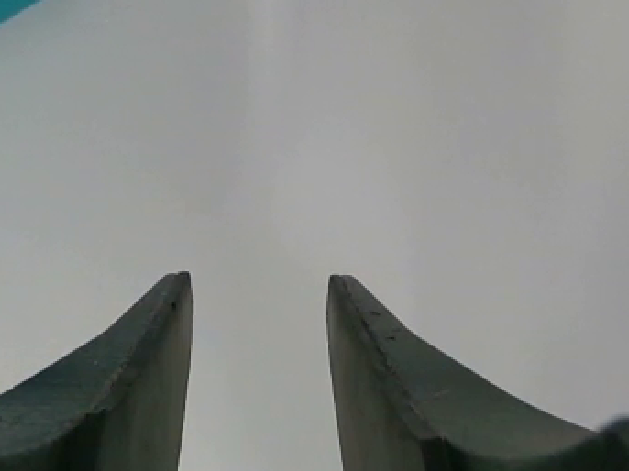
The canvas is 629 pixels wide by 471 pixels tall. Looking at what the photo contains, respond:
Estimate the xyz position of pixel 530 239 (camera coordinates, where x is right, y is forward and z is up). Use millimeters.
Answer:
(97, 331, -1)

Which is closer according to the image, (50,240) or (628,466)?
(628,466)

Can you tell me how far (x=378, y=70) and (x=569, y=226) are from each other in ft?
0.37

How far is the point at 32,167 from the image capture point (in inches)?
12.62

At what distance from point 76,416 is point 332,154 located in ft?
0.82

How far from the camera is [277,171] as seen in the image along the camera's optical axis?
1.052 feet

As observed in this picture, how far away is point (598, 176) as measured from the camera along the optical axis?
320 mm

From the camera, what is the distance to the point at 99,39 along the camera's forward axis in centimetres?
29.9

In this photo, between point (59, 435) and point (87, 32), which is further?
point (87, 32)

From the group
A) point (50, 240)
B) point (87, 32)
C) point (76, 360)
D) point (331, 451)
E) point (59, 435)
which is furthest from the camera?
point (331, 451)

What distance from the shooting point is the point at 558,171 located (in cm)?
32.0

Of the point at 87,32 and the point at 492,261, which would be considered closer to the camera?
the point at 87,32

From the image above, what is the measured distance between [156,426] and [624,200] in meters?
0.28

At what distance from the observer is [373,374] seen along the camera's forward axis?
0.09 meters

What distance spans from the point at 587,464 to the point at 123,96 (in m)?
0.30

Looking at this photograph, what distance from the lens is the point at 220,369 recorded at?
14.12 inches

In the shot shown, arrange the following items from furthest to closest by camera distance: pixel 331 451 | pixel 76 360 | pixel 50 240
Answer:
pixel 331 451 > pixel 50 240 > pixel 76 360

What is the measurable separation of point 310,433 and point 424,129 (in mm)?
166

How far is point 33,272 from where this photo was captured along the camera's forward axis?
13.40 inches

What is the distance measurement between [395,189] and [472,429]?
255 mm

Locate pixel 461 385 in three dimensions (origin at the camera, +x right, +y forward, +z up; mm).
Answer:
(18, 89, -18)

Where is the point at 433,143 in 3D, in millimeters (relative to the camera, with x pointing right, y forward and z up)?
(51, 315, 40)

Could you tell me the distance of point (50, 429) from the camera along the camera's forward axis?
70mm
